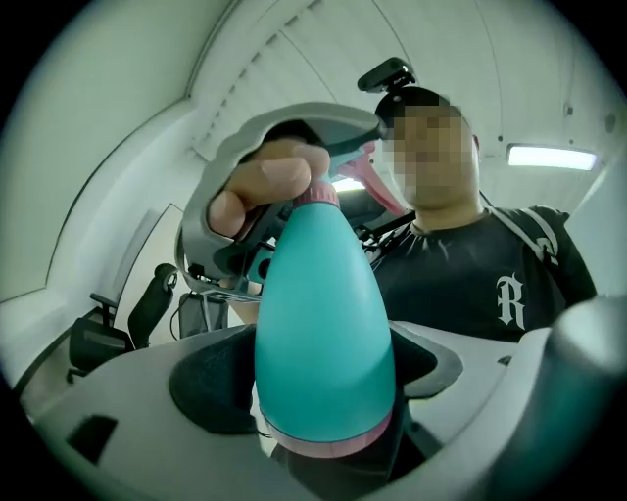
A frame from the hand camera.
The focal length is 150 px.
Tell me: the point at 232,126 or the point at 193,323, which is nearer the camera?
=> The point at 193,323.
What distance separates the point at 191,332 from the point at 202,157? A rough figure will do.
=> 254 cm.
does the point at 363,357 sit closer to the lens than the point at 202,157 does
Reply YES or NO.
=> YES.
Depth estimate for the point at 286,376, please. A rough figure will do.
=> 6 cm.
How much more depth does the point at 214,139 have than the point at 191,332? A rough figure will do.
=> 80 cm.
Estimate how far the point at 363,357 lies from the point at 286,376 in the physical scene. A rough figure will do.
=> 4 cm.
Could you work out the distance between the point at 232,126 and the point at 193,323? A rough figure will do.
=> 241 cm.
